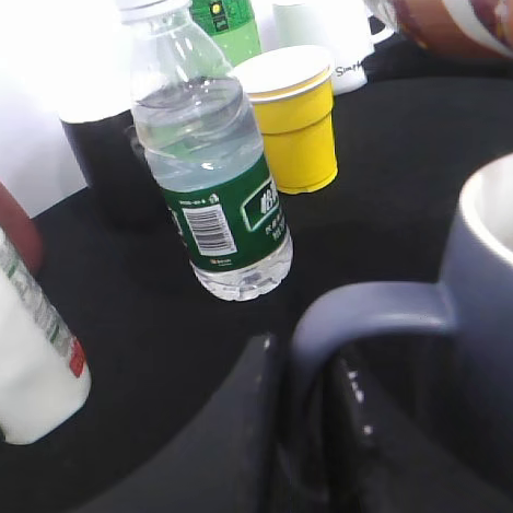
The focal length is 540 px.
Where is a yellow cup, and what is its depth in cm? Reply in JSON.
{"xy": [293, 120], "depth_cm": 34.6}
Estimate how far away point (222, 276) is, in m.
0.292
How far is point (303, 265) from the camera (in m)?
0.314
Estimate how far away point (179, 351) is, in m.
0.280
